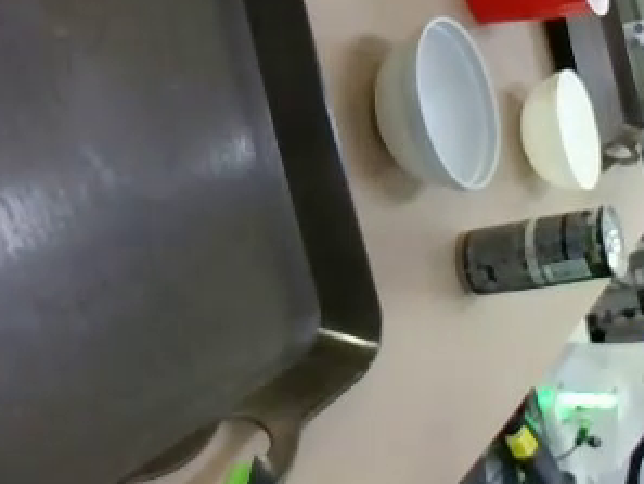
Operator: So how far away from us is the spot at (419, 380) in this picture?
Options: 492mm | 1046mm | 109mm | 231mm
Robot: 492mm
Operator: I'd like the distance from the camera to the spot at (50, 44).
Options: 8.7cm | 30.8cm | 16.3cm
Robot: 30.8cm
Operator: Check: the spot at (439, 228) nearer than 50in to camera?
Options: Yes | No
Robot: Yes
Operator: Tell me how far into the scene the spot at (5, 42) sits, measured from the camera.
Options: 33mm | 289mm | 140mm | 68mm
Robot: 289mm
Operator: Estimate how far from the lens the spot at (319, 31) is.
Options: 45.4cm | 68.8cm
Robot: 45.4cm
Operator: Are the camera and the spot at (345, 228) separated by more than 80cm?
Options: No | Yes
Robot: No
